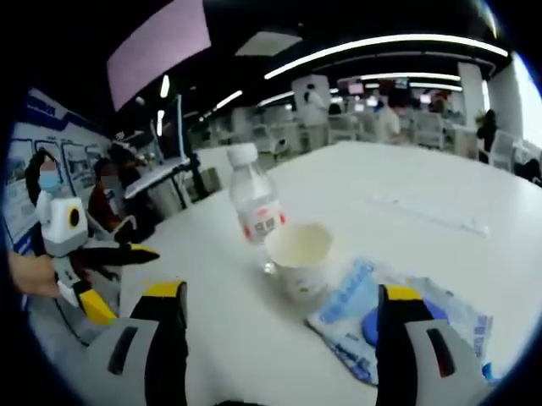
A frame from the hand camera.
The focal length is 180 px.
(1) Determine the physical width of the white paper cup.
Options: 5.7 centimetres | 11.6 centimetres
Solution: 5.7 centimetres
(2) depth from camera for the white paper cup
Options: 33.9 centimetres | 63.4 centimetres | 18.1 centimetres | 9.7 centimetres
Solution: 18.1 centimetres
